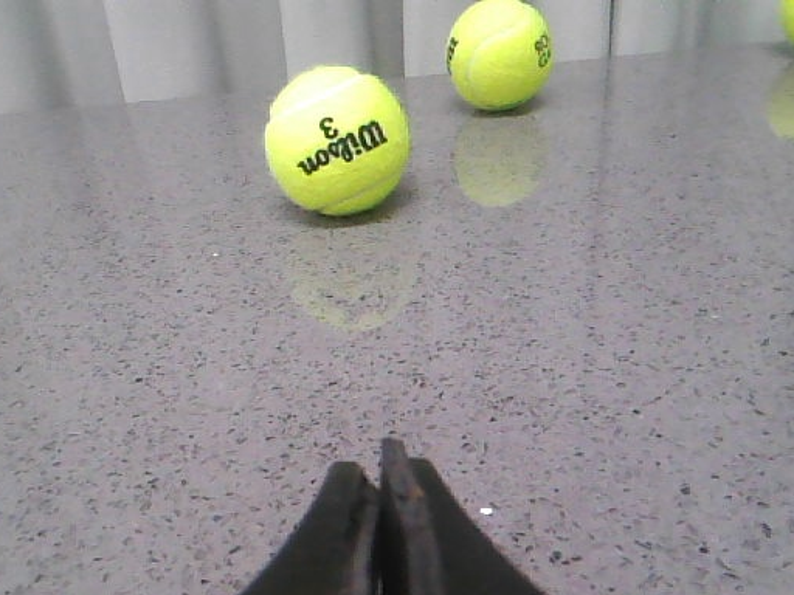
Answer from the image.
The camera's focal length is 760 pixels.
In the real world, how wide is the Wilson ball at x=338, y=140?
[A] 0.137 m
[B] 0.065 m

B

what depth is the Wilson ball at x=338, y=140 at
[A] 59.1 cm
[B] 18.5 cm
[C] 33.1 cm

C

